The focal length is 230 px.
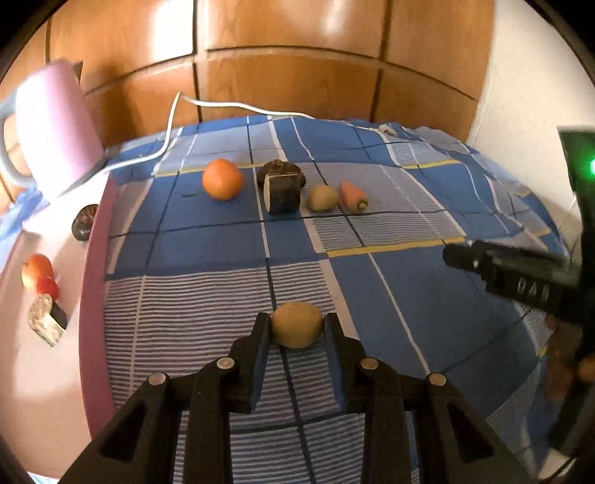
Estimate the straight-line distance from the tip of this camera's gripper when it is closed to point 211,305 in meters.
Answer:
0.054

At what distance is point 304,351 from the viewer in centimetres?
12.1

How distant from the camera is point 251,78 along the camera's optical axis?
1.133ft

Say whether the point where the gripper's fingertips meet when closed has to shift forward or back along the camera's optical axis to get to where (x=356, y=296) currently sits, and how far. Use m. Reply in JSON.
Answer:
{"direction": "forward", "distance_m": 0.018}

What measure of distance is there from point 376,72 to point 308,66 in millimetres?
159

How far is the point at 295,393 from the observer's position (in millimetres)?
103

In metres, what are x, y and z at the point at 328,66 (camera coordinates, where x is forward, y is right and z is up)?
(0.348, 0.069, 0.402)

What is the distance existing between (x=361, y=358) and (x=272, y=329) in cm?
5.0

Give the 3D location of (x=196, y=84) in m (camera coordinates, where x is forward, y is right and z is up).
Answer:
(0.325, -0.198, 0.349)

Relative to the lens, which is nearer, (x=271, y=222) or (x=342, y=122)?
(x=271, y=222)

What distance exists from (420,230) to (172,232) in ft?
0.768

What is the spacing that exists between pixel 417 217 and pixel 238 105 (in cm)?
35.7

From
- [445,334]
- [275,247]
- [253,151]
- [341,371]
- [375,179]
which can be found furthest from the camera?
[253,151]

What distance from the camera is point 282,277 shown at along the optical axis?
0.156 m

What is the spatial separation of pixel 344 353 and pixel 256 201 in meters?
0.172

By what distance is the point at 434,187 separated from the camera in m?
0.273

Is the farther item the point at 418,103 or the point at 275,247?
the point at 418,103

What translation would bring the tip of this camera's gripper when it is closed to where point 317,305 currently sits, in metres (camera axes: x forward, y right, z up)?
(0.012, 0.014, 0.005)

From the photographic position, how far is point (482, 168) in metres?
0.386

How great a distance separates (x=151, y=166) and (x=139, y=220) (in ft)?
0.413

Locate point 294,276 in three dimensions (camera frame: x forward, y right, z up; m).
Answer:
(0.158, -0.001, -0.012)

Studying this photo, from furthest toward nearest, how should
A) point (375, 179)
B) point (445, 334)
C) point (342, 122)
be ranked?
point (342, 122) > point (375, 179) > point (445, 334)

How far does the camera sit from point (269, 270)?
16.0 centimetres

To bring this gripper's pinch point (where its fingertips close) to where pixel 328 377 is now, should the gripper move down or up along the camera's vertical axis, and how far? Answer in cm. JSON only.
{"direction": "down", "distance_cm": 2.8}

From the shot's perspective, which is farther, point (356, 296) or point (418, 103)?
point (418, 103)

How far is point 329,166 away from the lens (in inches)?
10.84

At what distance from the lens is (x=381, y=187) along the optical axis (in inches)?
9.94
